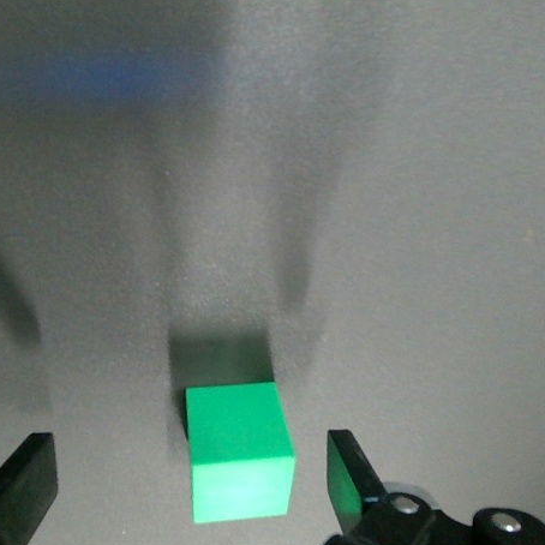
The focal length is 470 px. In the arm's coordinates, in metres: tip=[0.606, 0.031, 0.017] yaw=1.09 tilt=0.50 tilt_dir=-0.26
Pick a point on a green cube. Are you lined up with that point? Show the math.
Green cube: pixel (240, 450)
Where the gripper would land: (192, 461)
Error right in the picture ≈ 0.016 m
Error up in the picture ≈ 0.008 m
Picture right, in the arm's axes = (cos(yaw), sin(yaw)) = (cos(1.09), sin(1.09)) = (0.462, 0.887)
Picture up, in the arm's axes = (-sin(yaw), cos(yaw)) = (-0.887, 0.462)
Move = error right × picture right + error up × picture up = 0.016 × (0.462, 0.887) + 0.008 × (-0.887, 0.462) = (0.000, 0.018) m
Goal = tip + move = (0.606, 0.031) + (0.000, 0.018) = (0.606, 0.049) m
Distance to move = √(0.000² + 0.018²) = 0.018 m
Lined up (within 0.02 m)? 0.018 < 0.02, so yes
